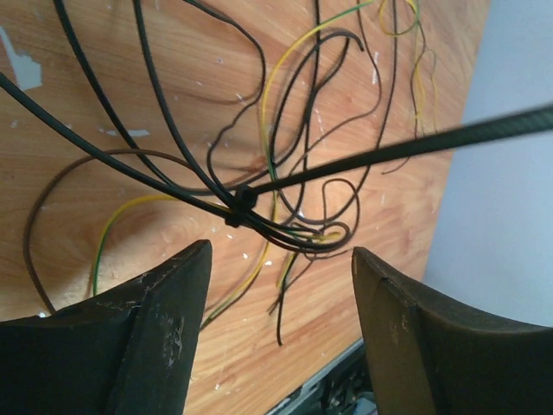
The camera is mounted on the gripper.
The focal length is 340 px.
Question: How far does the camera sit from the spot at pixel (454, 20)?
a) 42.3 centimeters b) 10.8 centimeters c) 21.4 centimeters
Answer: a

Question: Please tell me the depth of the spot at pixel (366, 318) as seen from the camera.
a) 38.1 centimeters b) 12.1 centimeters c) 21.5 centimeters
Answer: b

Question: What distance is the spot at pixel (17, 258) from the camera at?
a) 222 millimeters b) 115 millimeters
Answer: b

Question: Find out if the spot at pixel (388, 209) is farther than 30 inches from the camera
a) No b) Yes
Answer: a

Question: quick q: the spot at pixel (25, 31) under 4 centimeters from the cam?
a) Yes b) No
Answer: b

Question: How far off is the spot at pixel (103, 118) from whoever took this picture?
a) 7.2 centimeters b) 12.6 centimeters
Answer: b

